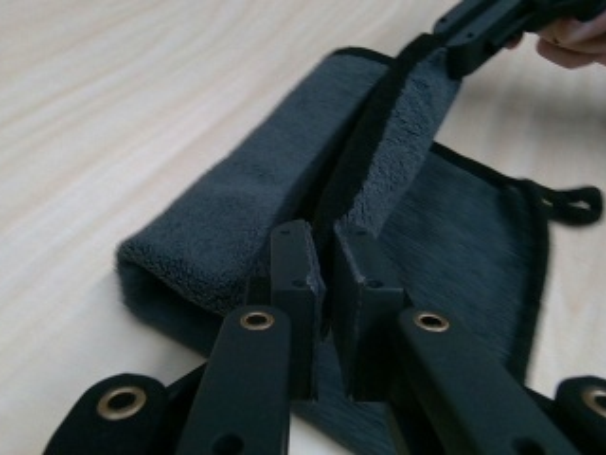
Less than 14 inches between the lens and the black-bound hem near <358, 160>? yes
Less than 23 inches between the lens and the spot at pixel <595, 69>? yes
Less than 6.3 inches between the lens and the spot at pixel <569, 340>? no
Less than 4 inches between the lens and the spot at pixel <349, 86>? no
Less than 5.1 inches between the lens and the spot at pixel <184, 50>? no
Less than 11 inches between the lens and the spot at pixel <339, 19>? no
